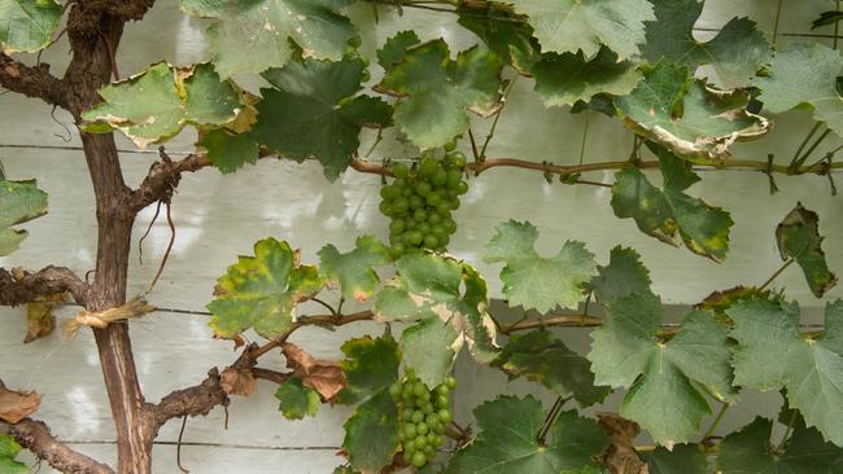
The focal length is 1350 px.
d(the yellowing grape leaf at pixel (164,102), the leaf stem at pixel (496,119)) (cm) = 34
d(the green grape bunch at pixel (424,202), the brown dried leaf at pixel (314,372)) (cm) = 20
range to the green grape bunch at pixel (424,202) (cm) = 134
the green grape bunch at pixel (424,202) aperture needed (cm) = 8
length of the leaf stem at pixel (496,119) (cm) = 9
length (the green grape bunch at pixel (424,202)) (cm) = 12
